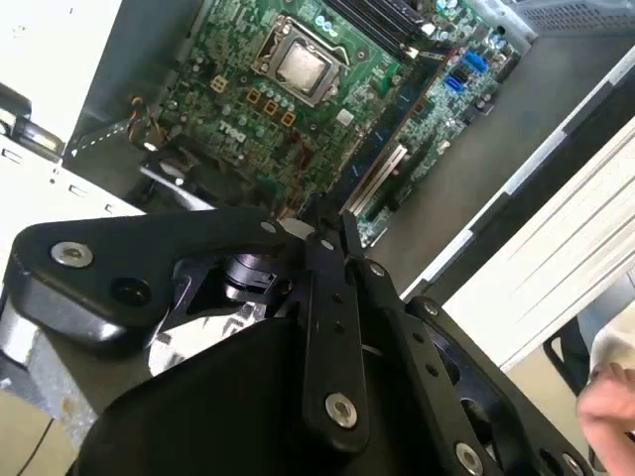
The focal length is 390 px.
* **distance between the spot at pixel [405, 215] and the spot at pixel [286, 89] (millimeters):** 166
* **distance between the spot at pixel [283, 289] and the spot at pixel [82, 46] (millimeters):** 192
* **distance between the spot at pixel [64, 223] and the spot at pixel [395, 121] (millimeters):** 123
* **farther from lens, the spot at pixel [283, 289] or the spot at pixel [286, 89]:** spot at pixel [286, 89]
